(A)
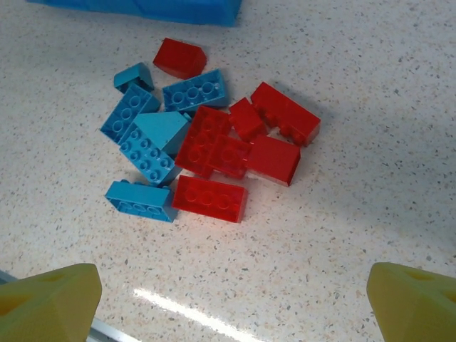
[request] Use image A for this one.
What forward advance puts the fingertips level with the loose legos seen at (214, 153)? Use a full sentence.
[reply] The along-axis distance from the fingertips to the loose legos seen at (214, 153) works out to 17.2 cm.
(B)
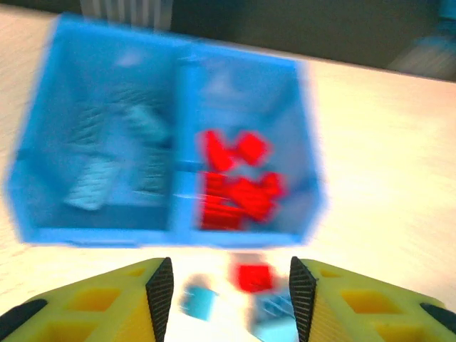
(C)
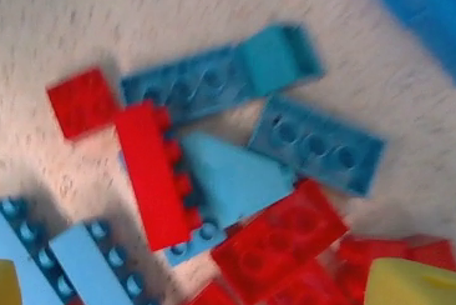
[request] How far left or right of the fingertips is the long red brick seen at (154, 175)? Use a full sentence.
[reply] Measured left/right from the fingertips, the long red brick seen at (154, 175) sits 1.5 cm left.
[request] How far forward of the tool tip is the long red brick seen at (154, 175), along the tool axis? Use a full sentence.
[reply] The long red brick seen at (154, 175) lies ahead of the gripper tips, along the gripper axis, by 10.9 cm.
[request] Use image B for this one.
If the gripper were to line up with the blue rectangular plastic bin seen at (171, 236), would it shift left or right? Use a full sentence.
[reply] To line up with the blue rectangular plastic bin seen at (171, 236), the gripper must shift left.
